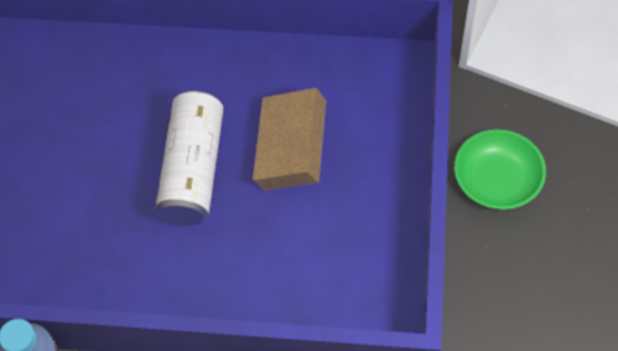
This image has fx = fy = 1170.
Estimate how far from the lens the bowl at pixel column 499, row 169 is. [cm] Reply in plain English.
Answer:
The bowl at pixel column 499, row 169 sits 121.6 centimetres from the camera.
How far does the camera sit from the can at pixel column 190, row 159 (cm)? Reply in plain English.
Answer:
From the viewpoint of this photo, the can at pixel column 190, row 159 is 117.0 centimetres away.
Is the surface at column 186, row 127 less than 68 centimetres away from where the picture was taken? Answer yes or no.
Answer:
No.
The surface at column 440, row 273 or the surface at column 307, row 60: which one is farther away from the camera? Reply in plain English.
Answer:
Of the surface at column 440, row 273 and the surface at column 307, row 60, the one farther from the camera is the surface at column 307, row 60.
Measure the straight-line distance from the bowl at pixel column 499, row 169 to the surface at column 260, row 135. [cm] Reply in plain English.
Answer:
The vector from the bowl at pixel column 499, row 169 to the surface at column 260, row 135 has a length of 25.0 centimetres.
what is distance of the surface at column 313, row 232 to the camera
[cm] Reply in plain English.
Answer:
The surface at column 313, row 232 lies at roughly 118.7 centimetres from the camera.
